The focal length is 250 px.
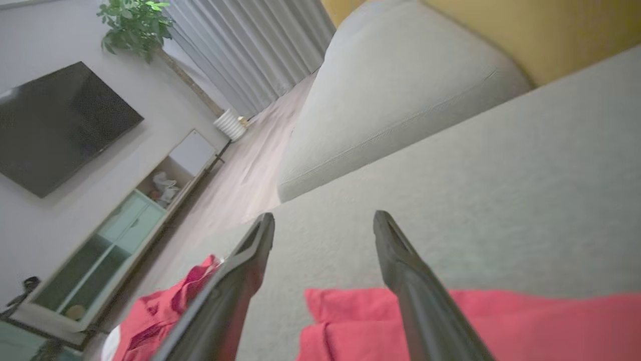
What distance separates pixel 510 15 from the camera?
1.251 ft

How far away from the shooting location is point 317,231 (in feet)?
0.998

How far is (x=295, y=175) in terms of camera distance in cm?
58.3

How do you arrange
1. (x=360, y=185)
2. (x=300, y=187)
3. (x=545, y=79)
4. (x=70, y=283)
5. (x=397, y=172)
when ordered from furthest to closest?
(x=70, y=283), (x=300, y=187), (x=545, y=79), (x=360, y=185), (x=397, y=172)

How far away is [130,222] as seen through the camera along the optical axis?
190.8cm

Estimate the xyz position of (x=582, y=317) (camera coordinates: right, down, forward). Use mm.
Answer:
(102, 46, 90)

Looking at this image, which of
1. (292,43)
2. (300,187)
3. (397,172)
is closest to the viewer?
(397,172)

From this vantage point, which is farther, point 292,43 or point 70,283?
point 292,43

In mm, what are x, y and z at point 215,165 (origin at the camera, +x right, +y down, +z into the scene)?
(-1354, -449, 3164)

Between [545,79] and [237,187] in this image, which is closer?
[545,79]

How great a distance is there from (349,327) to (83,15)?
3852 mm

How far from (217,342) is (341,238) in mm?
214

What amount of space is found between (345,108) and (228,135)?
3245 mm

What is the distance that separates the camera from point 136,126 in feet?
8.190

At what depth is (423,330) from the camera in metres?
0.061

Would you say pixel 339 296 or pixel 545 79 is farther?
pixel 545 79

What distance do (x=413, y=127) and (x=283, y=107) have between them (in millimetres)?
2933

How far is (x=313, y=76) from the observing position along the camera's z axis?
128.36 inches

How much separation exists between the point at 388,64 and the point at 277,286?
58.0 centimetres

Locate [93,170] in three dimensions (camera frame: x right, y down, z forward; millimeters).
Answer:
(-1955, -257, 2057)

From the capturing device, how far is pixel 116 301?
1923mm

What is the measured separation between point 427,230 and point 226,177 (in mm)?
2402

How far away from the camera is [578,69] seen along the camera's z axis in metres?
0.325
